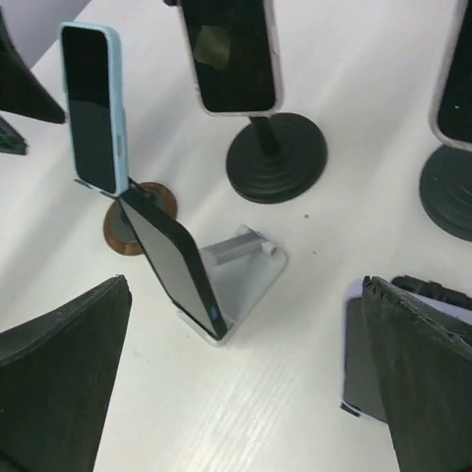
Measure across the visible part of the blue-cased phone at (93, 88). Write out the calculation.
True size ~ 14.9 cm
Edge pixels: (89, 24), (102, 192)
Size in the image = sqrt((102 - 89)**2 + (192 - 24)**2) = 169 px
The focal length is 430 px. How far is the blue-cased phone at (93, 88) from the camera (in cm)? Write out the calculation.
Depth = focal length * true size / size in the image = 430 * 14.9 / 169 = 37.9 cm
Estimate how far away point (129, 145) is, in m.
0.554
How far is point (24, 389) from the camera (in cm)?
8.0
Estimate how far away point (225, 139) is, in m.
0.506
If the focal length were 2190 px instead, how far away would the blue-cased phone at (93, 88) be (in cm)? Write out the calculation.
Depth = focal length * true size / size in the image = 2190 * 14.9 / 169 = 193.1 cm
